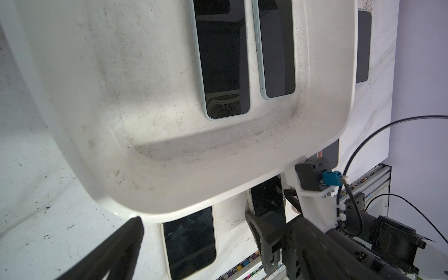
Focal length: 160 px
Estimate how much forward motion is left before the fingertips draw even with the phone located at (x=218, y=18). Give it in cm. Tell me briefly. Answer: The phone located at (x=218, y=18): 18 centimeters.
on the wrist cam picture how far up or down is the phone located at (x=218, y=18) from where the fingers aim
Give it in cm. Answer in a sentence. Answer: I'd say 13 centimeters up.
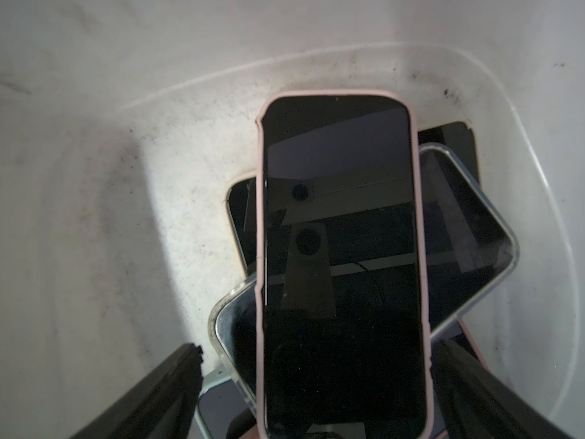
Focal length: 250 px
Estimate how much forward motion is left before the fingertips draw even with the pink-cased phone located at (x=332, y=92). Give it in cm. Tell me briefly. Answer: The pink-cased phone located at (x=332, y=92): 8 centimeters.
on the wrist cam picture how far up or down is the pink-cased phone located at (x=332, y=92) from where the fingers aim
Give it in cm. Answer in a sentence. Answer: I'd say 8 centimeters up.
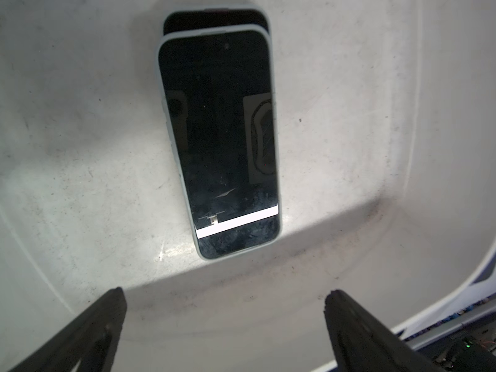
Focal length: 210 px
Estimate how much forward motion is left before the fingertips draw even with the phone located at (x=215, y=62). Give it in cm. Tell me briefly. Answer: The phone located at (x=215, y=62): 9 centimeters.
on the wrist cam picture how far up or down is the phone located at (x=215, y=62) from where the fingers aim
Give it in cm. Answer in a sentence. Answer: I'd say 9 centimeters up.
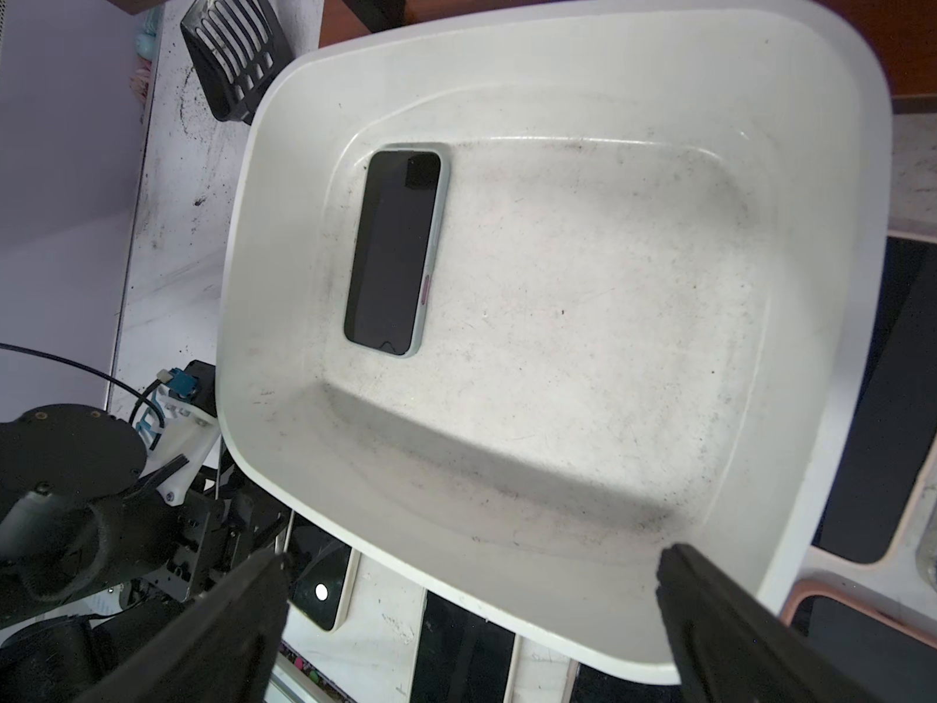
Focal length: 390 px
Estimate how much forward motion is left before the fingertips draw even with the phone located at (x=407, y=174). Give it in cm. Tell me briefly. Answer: The phone located at (x=407, y=174): 28 centimeters.
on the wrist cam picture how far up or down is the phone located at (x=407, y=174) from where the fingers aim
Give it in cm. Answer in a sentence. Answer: I'd say 6 centimeters up.
